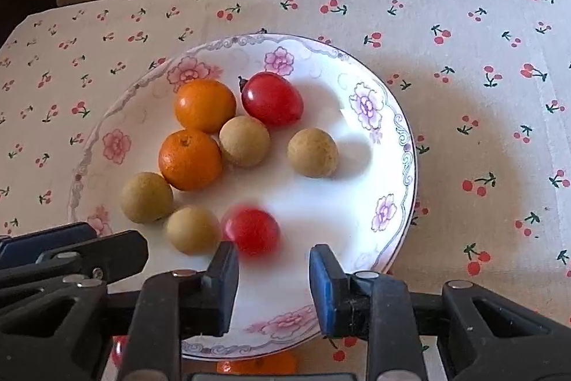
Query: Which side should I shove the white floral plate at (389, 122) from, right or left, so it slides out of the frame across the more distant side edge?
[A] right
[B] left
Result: A
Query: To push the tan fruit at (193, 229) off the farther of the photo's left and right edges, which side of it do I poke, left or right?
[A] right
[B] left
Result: B
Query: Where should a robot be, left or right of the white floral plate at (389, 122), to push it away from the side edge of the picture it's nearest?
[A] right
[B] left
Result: A
